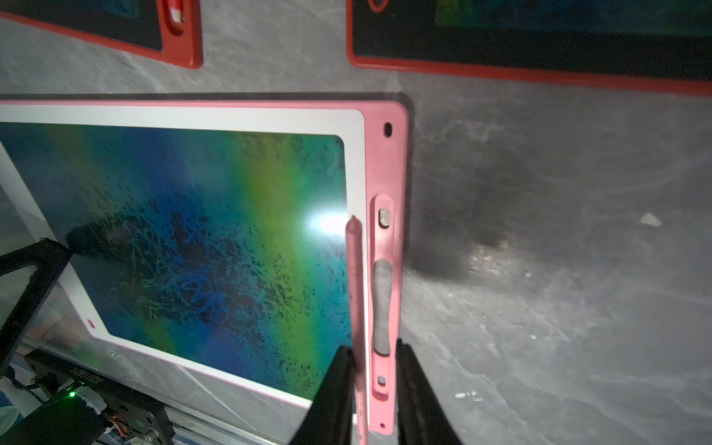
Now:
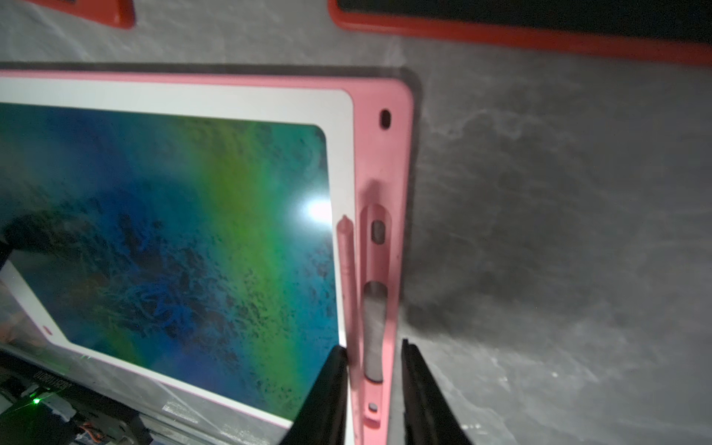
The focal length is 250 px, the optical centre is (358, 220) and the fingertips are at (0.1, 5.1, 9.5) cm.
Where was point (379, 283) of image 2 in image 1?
[386, 262]
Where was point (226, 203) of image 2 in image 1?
[263, 198]
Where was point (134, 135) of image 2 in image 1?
[193, 147]
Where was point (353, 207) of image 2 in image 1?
[365, 198]
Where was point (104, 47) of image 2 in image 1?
[175, 82]
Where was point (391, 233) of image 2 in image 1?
[394, 218]
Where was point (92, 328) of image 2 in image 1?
[133, 318]
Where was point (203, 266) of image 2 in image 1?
[239, 254]
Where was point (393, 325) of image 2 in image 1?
[397, 300]
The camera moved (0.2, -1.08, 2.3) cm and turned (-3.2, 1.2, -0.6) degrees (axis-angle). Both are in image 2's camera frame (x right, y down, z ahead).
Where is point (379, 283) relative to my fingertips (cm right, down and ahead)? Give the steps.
Match in image 1: (386, 262)
Lens distortion: small
With the camera's turn undone = (386, 262) rotated by (3.2, -1.2, 0.6) degrees = (380, 248)
Shift in y = 248 - 283 = -35 px
Pixels from centre = 248 - 220 = 28 px
Depth = (focal length · move down - pixels from centre · move ahead) / shift = (250 · (-1.08) - 28 · 2.3) / (-35) = (-270 - 64.4) / (-35) = -334.4 / (-35) = 9.6 cm
Right of the camera = (x - centre x) · depth / focal length = (379 - 358) · 9.6 / 250 = 0.8 cm
Down from the camera = (y - centre y) · depth / focal length = (283 - 220) · 9.6 / 250 = 2.4 cm
Offset = (right, down, depth) - fingertips = (0.8, 2.4, 9.6) - (0.1, 5.1, 9.5) = (0.7, -2.7, 0.1) cm
Would closing now pinch that exact spot? no
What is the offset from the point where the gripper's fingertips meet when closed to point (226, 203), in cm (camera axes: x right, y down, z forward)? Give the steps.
Match in image 1: (263, 198)
Lens distortion: small
With the camera's turn undone = (263, 198) rotated by (3.2, -1.2, 0.6) degrees = (257, 183)
Shift in x = 257 - 226 = 31 px
Pixels from centre = 257 - 358 = -101 px
Depth = (focal length · move right - pixels from centre · move ahead) / shift = (250 · 0.2 - (-101) · 2.3) / 31 = (50 - (-232.3)) / 31 = 282.3 / 31 = 9.1 cm
Right of the camera = (x - centre x) · depth / focal length = (226 - 358) · 9.1 / 250 = -4.8 cm
Down from the camera = (y - centre y) · depth / focal length = (203 - 220) · 9.1 / 250 = -0.6 cm
Offset = (right, down, depth) - fingertips = (-4.8, -0.6, 9.1) - (0.1, 5.1, 9.5) = (-4.9, -5.7, -0.4) cm
Would closing now pinch that exact spot? no
